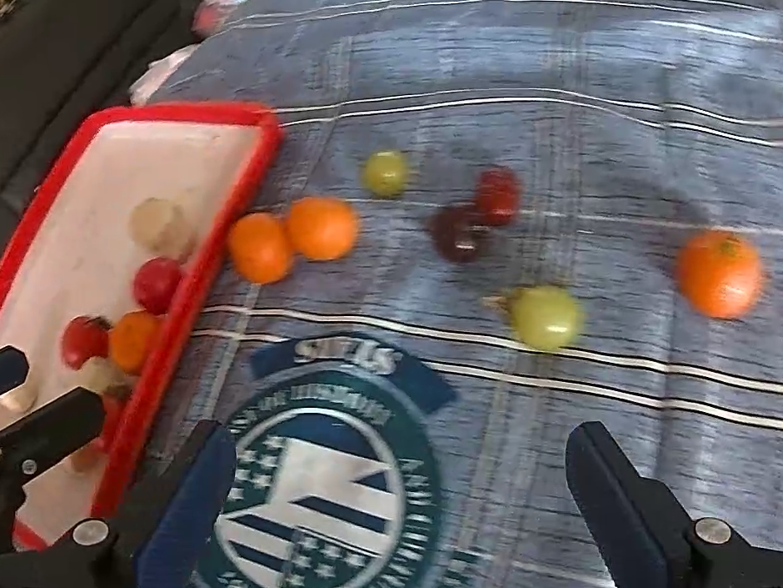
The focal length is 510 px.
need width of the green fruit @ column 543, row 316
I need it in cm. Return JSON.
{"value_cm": 2.9}
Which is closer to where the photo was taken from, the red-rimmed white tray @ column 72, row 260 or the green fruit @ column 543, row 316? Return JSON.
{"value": "green fruit"}
